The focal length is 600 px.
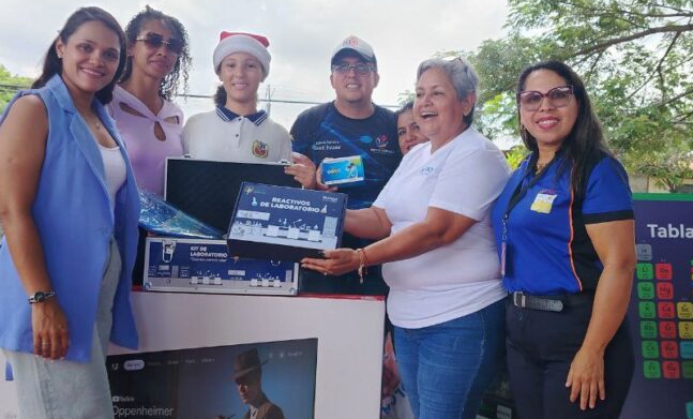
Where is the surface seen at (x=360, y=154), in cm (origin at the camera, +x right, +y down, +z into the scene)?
(7, -26, 279)

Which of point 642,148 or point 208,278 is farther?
point 642,148

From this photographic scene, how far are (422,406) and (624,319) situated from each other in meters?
0.70

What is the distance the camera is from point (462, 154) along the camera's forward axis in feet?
6.45

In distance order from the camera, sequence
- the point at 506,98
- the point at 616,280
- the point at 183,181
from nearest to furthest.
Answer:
the point at 616,280, the point at 183,181, the point at 506,98

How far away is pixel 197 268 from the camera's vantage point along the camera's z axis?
2.06m

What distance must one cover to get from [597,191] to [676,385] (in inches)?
63.3

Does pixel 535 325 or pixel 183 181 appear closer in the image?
pixel 535 325

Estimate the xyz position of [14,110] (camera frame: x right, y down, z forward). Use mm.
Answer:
(-879, -261, 1603)

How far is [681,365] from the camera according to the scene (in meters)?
2.74

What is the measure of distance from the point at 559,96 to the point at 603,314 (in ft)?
2.15

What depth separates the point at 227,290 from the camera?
6.79 feet

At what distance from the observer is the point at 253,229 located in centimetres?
190

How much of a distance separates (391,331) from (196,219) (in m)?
1.04

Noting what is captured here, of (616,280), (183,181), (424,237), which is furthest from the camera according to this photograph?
(183,181)

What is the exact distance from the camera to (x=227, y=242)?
1.90 m

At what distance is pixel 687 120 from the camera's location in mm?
6083

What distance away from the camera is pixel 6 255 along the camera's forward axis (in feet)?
5.34

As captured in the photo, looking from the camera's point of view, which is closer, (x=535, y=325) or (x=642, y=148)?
(x=535, y=325)

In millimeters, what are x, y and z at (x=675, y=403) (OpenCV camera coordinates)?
(1506, 888, 2721)

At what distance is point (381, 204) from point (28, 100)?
1235mm

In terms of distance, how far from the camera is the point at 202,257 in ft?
6.72

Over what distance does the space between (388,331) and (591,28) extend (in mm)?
4292
